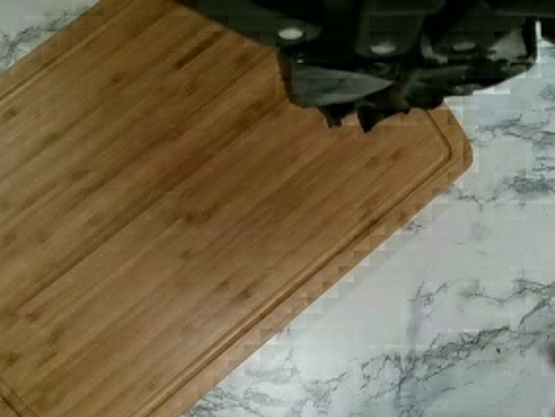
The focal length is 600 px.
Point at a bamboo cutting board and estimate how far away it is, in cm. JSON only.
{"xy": [145, 235], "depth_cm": 45.8}
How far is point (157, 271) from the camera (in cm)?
45.3
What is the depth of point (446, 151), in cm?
47.2
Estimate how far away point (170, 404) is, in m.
0.44
